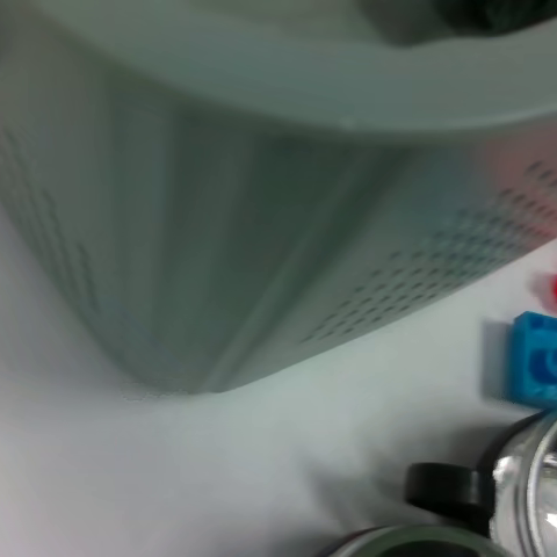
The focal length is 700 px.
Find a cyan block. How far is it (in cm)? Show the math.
Pixel: (533, 385)
Endpoints: (533, 313), (533, 406)
Size in the image = 406 - 313 = 93 px
Physical size ≈ 3.3 cm
Distance from the camera = focal length * physical size / size in the image = 700 * 3.3 / 93 = 24.8 cm
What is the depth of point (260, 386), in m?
0.246
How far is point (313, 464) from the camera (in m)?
0.239
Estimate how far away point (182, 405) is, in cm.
24.2
